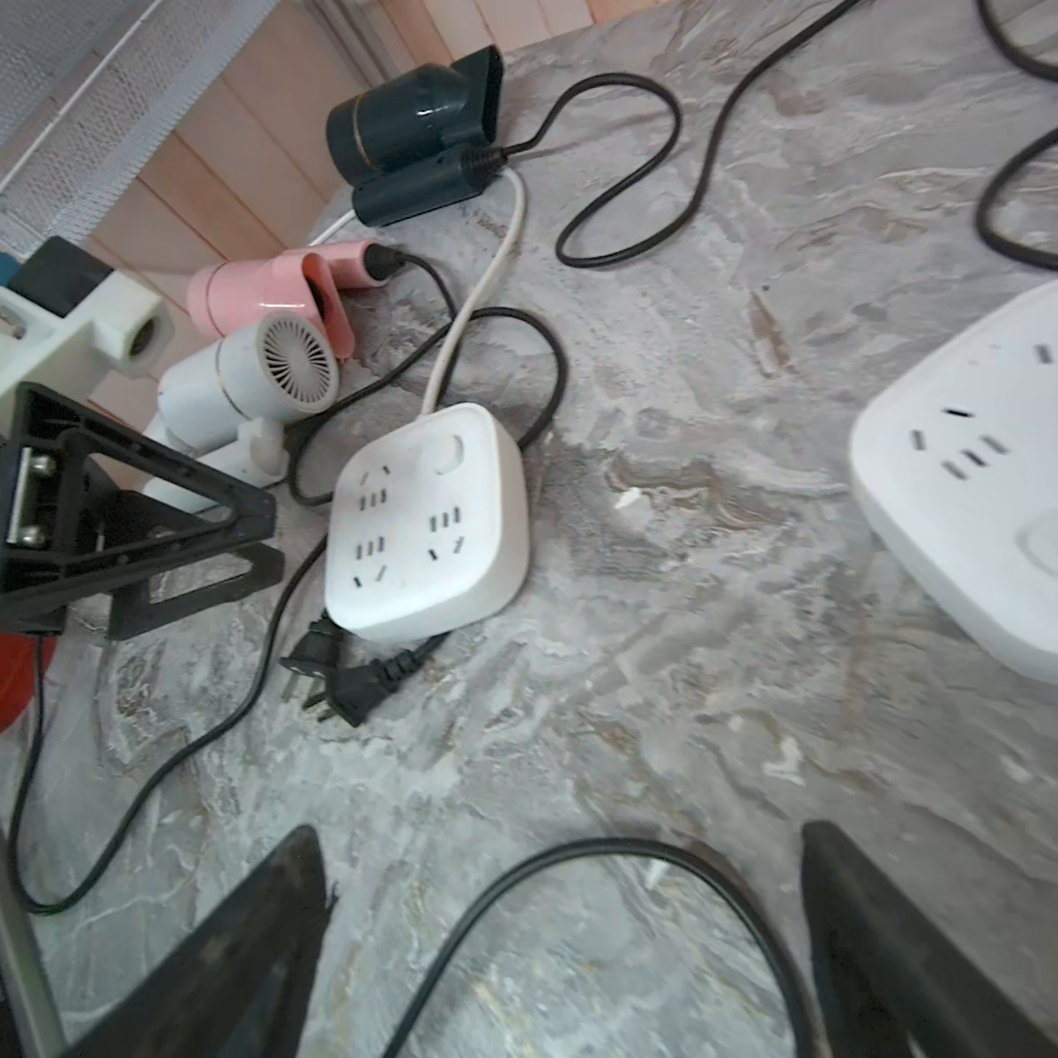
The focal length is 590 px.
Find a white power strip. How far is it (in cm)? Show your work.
Pixel: (428, 560)
Edges: (427, 415), (427, 636)
Size in the image = 636 - 415 = 221 px
Physical size ≈ 10.2 cm
Depth = focal length × physical size / size in the image = 590 × 10.2 / 221 = 27.2 cm
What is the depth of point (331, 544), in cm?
29.4
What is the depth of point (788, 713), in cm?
19.8
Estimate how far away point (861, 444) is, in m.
0.19
